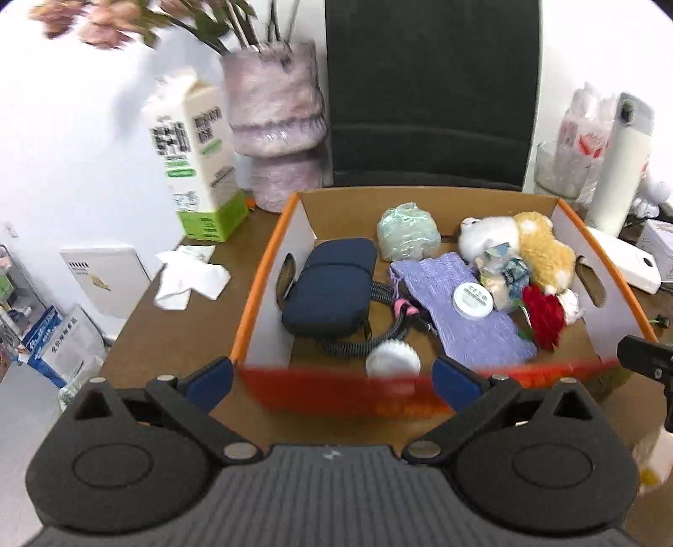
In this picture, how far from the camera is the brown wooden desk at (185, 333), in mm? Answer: 295 millimetres
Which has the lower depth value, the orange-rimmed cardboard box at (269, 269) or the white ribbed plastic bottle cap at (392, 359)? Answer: the white ribbed plastic bottle cap
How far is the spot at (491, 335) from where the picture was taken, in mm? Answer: 252 millimetres
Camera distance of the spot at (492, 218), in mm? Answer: 308 millimetres
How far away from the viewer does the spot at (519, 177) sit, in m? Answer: 0.34 metres
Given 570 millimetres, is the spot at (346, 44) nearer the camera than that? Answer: yes
